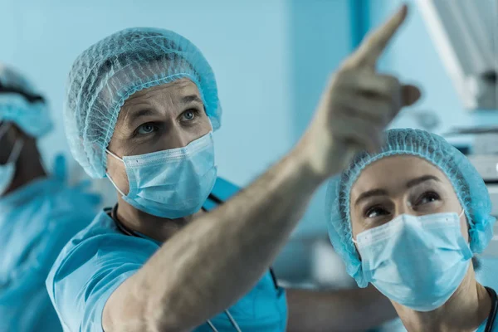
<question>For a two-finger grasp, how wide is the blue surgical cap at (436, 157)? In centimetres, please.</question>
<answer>19.9 centimetres.</answer>
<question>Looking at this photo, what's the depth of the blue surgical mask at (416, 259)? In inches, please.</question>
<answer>46.4 inches.</answer>
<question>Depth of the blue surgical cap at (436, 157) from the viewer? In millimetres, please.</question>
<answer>1247 millimetres.</answer>
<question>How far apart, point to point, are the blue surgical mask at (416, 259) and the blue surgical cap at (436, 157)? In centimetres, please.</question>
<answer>14.6 centimetres.</answer>
